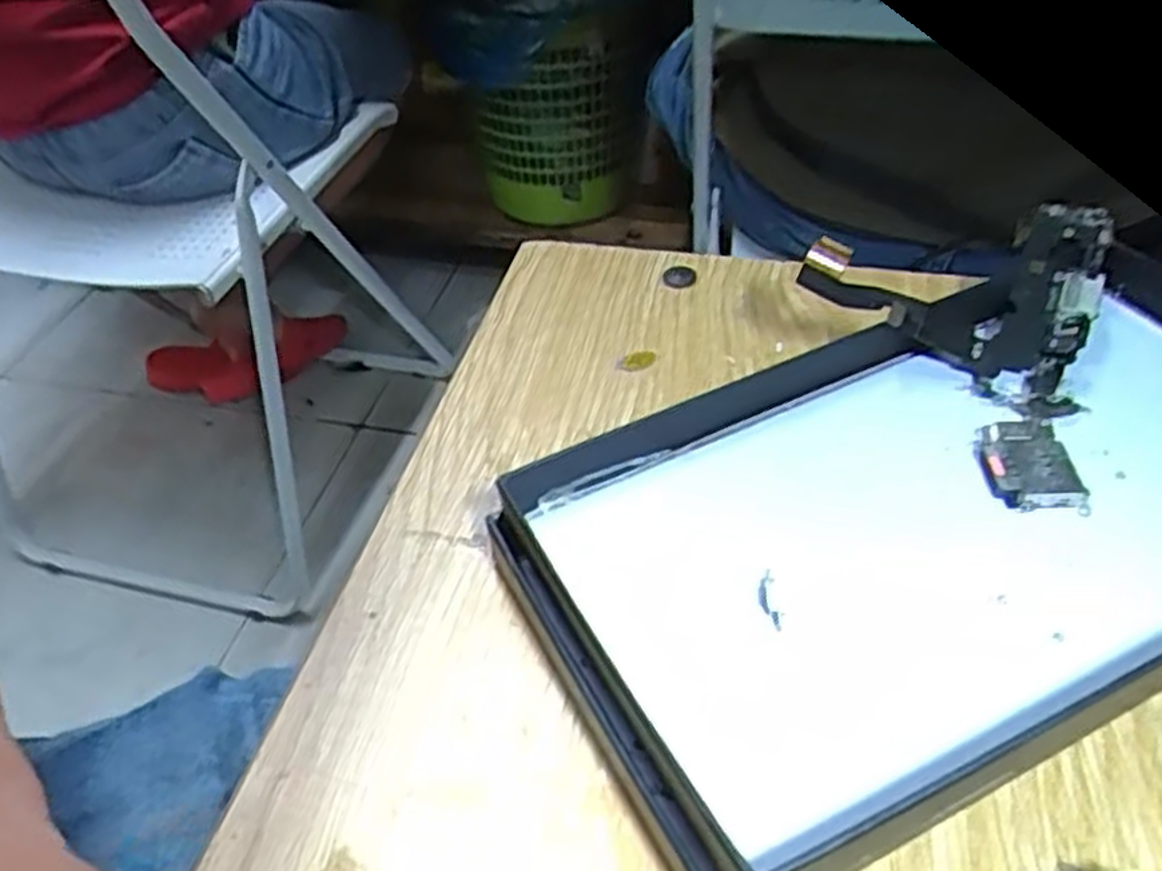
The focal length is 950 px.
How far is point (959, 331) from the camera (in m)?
0.226
